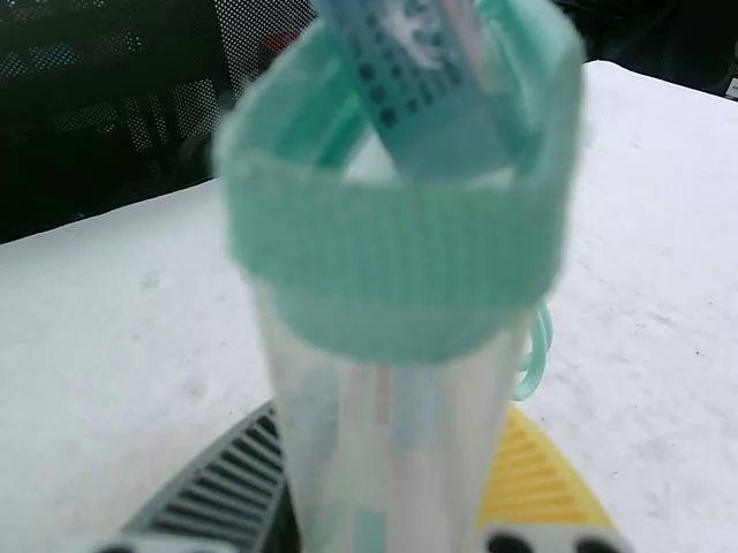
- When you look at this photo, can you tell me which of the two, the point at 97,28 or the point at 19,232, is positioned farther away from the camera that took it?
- Of the point at 97,28 and the point at 19,232, the one farther from the camera is the point at 19,232.
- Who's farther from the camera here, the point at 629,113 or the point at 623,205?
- Between the point at 629,113 and the point at 623,205, the one lying at greater depth is the point at 629,113.
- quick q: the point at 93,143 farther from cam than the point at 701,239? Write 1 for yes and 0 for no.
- 1
